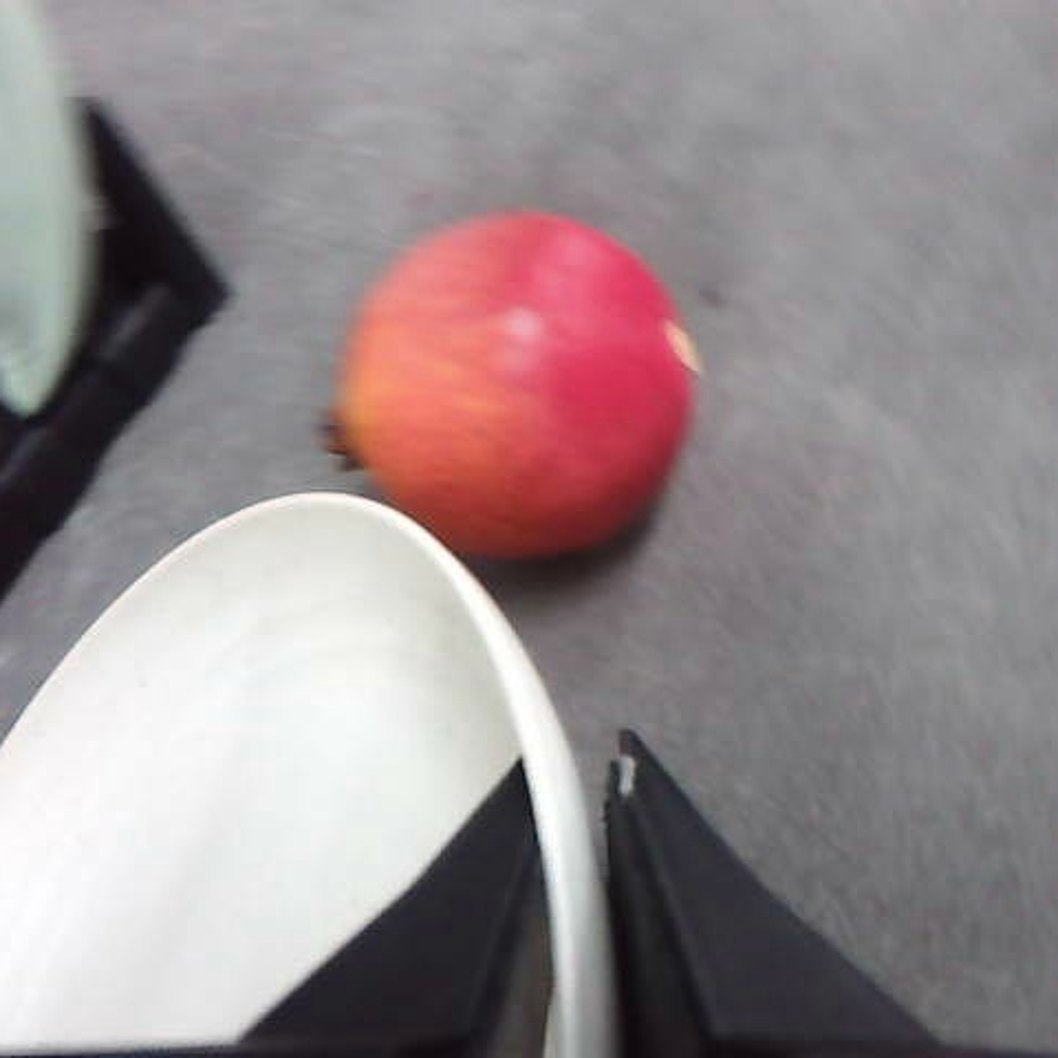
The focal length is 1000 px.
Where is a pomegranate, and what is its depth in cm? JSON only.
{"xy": [516, 382], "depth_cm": 19.6}
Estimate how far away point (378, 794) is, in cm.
17.9
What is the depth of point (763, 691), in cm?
21.6
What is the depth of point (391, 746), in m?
0.179
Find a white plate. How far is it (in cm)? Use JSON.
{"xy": [230, 818], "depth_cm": 20.7}
